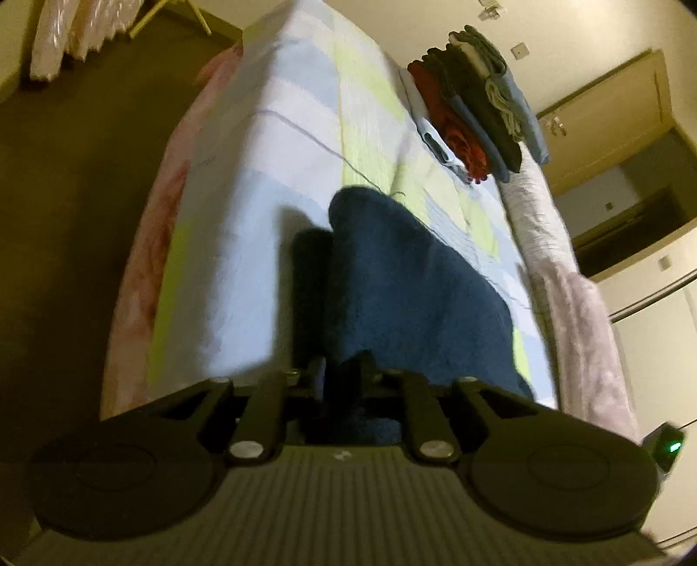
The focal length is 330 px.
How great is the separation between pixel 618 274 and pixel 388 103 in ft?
6.98

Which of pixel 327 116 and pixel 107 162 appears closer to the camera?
pixel 327 116

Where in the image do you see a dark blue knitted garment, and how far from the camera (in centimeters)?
(414, 296), 16.9 centimeters

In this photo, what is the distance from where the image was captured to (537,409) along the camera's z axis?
0.07 meters

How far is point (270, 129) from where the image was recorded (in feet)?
0.77

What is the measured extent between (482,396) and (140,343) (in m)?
0.30

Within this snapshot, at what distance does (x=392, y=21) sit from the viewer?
120.2 centimetres

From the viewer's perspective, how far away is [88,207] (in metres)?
0.54

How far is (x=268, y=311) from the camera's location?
0.562 ft

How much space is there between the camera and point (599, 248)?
248.6cm

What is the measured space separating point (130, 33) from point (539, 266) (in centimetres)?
146.3

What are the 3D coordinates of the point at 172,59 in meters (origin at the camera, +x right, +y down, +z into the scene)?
(-0.584, -0.754, 0.835)

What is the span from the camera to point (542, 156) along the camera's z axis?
0.58 m

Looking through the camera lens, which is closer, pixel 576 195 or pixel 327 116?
pixel 327 116

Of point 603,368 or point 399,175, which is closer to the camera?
point 399,175

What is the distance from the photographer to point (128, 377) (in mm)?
262

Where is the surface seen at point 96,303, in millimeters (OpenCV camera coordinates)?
(-471, 53, 501)

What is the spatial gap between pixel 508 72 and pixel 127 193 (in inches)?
32.89
